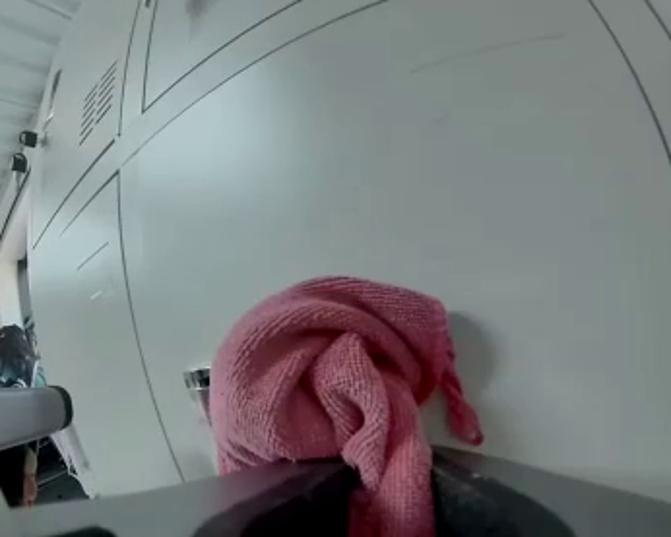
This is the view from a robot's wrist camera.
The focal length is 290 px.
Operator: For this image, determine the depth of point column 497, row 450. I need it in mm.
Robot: 87 millimeters
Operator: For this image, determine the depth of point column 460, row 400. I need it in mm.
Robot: 97 millimeters
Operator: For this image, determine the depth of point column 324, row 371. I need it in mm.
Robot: 90 millimeters
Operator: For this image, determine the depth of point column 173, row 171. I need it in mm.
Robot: 165 millimeters
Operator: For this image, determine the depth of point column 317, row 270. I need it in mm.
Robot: 121 millimeters
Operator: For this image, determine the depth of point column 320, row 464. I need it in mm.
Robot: 81 millimeters
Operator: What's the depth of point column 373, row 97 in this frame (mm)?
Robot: 114 millimeters
